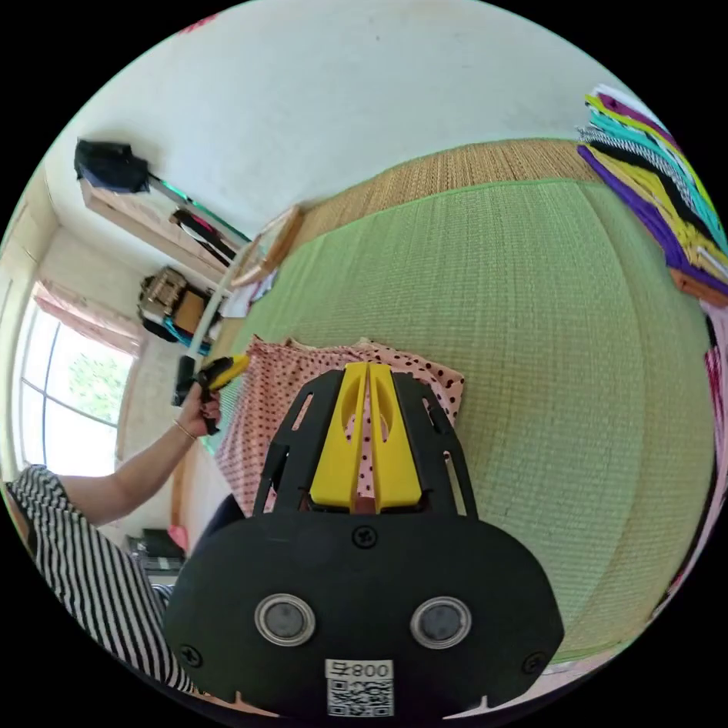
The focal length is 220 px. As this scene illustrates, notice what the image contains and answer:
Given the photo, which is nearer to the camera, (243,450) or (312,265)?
(243,450)

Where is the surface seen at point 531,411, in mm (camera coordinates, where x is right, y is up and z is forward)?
(177, -49, 184)

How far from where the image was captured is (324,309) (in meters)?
0.450

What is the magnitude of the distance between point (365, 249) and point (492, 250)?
10.78 inches

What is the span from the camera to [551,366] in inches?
7.23

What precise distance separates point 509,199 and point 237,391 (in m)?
0.787

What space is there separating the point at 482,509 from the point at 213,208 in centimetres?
149.2

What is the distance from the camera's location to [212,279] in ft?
5.332

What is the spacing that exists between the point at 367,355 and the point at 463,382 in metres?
0.138

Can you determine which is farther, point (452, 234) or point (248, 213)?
point (248, 213)

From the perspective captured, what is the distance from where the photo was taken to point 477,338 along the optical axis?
0.246 meters

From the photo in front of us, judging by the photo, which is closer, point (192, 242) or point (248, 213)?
point (248, 213)

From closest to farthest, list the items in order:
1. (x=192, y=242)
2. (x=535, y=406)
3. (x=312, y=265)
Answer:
(x=535, y=406) → (x=312, y=265) → (x=192, y=242)

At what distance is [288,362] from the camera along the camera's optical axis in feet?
1.428

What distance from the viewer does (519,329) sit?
21.7 centimetres

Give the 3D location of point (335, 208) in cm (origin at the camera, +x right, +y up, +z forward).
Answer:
(-10.2, 54.5, 64.2)

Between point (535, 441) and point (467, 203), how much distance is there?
16.65 inches

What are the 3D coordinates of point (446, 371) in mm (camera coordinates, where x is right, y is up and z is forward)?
(96, -8, 241)

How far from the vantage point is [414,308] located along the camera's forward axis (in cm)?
31.9

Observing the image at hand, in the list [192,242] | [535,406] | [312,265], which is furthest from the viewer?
[192,242]

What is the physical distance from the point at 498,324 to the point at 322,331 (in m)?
0.316

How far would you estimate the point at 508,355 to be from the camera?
0.217 m

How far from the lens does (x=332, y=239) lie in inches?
21.83
